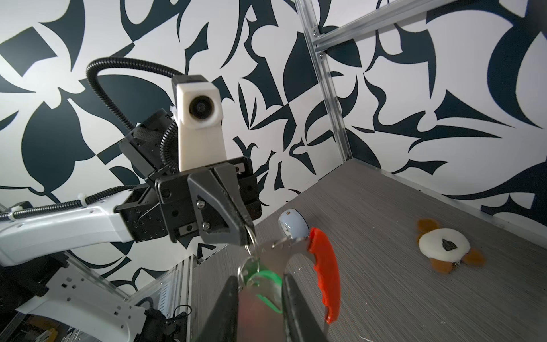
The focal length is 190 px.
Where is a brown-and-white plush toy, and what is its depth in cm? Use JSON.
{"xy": [443, 244], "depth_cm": 36.5}
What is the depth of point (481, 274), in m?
0.337
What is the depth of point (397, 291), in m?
0.372
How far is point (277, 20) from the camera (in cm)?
58.1
